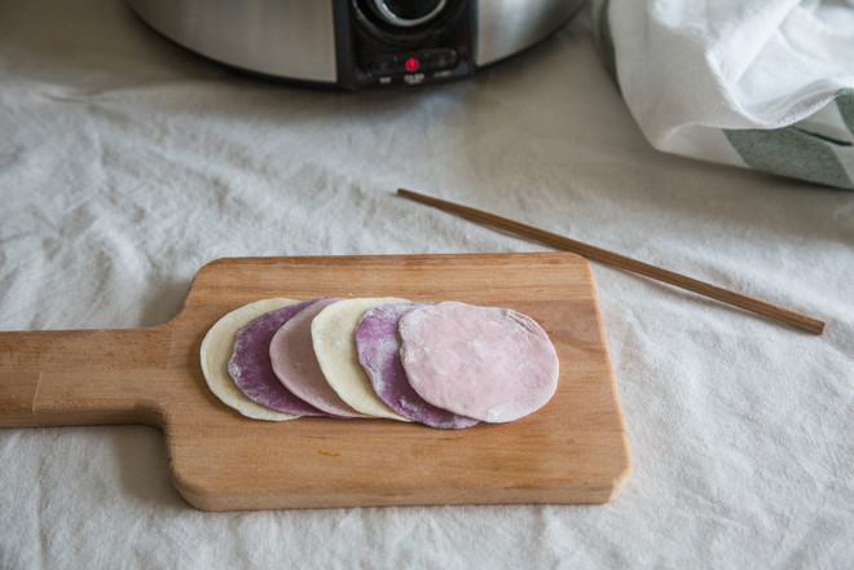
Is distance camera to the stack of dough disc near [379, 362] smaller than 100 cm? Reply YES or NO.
YES.

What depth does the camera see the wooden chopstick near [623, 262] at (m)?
About 0.634 m.

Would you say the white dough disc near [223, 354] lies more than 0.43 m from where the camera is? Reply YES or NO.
YES.

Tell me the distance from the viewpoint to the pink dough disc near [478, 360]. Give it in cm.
About 54.7 cm.

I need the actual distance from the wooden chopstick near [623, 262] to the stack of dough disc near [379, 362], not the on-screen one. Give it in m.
About 0.165 m.

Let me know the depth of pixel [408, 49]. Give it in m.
About 0.680 m.

